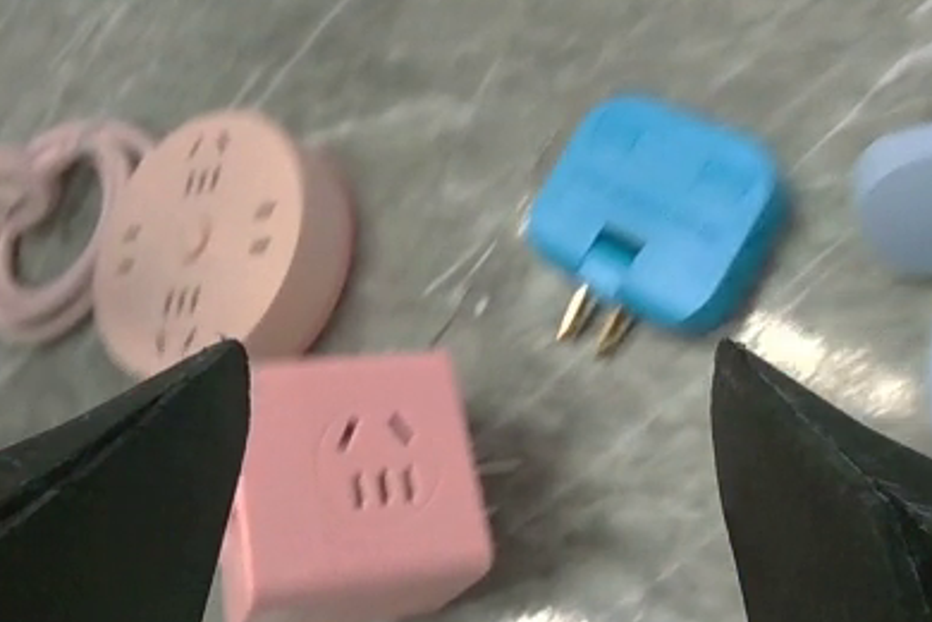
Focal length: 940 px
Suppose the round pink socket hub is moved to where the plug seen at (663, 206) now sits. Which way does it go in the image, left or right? right
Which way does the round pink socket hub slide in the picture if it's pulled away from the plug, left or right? left
